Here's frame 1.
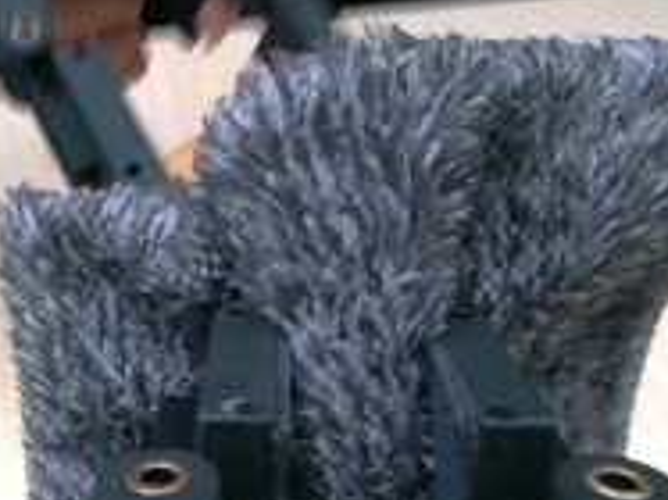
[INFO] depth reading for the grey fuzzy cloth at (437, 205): 3 inches
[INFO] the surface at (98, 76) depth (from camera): 6 inches
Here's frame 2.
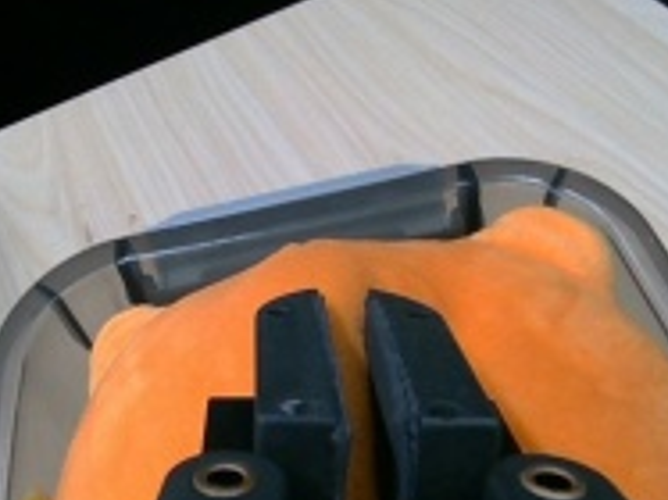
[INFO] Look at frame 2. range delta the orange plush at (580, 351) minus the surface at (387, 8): -15 inches
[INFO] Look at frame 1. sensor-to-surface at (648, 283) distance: 4 inches
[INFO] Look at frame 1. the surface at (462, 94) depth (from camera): 3 inches
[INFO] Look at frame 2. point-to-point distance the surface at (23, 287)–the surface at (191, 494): 13 inches
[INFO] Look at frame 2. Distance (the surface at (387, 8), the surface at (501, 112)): 5 inches
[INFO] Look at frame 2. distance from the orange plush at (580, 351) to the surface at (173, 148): 14 inches
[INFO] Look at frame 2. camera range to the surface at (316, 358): 3 inches
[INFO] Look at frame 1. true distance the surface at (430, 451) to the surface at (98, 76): 4 inches
